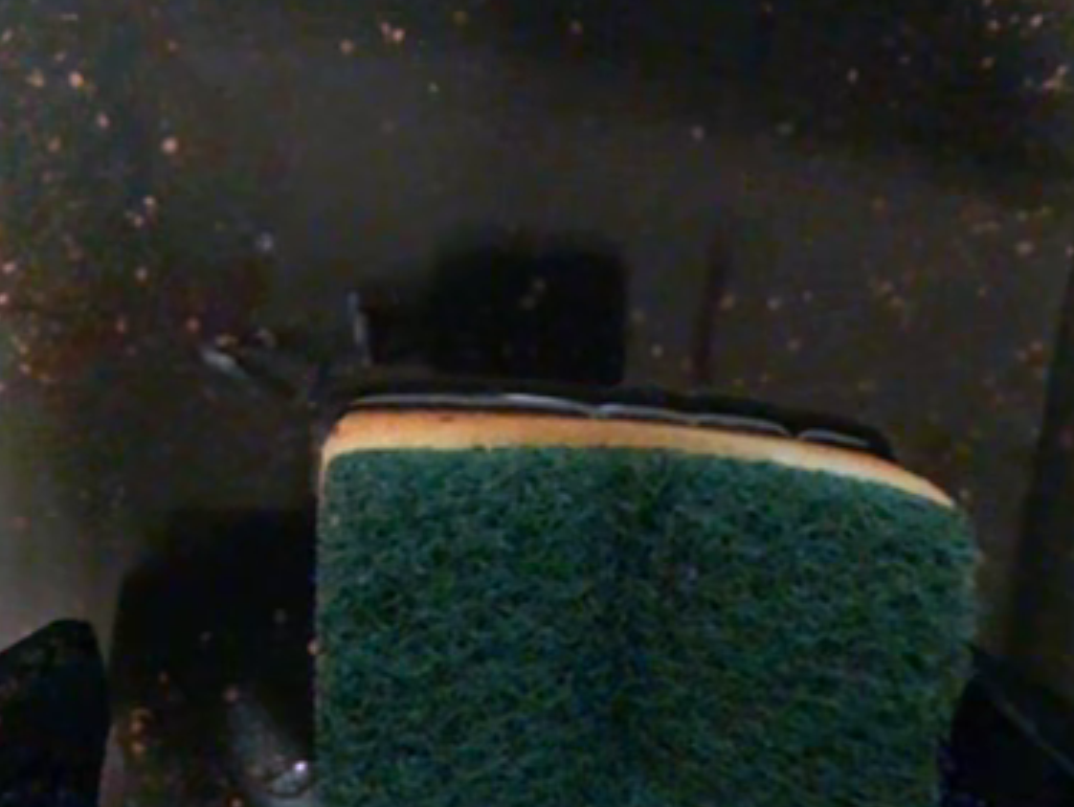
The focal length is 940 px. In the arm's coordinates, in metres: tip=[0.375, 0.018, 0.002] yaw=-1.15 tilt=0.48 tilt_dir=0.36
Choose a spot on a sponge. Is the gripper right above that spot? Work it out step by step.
Sponge: pixel (636, 633)
Going straight down, the gripper lands at: (488, 677)
Error right in the picture ≈ 0.011 m
Error up in the picture ≈ 0.010 m
Picture right, in the arm's axes = (cos(yaw), sin(yaw)) = (cos(-1.15), sin(-1.15)) = (0.408, -0.913)
Picture up, in the arm's axes = (-sin(yaw), cos(yaw)) = (0.913, 0.408)
Move = error right × picture right + error up × picture up = 0.011 × (0.408, -0.913) + 0.010 × (0.913, 0.408) = (0.014, -0.006) m
New position = tip + move = (0.375, 0.018) + (0.014, -0.006) = (0.389, 0.012) m
Length of the move = √(0.014² + (-0.006)²) = 0.015 m
Lined up (within 0.02 m)? 0.015 < 0.02, so yes
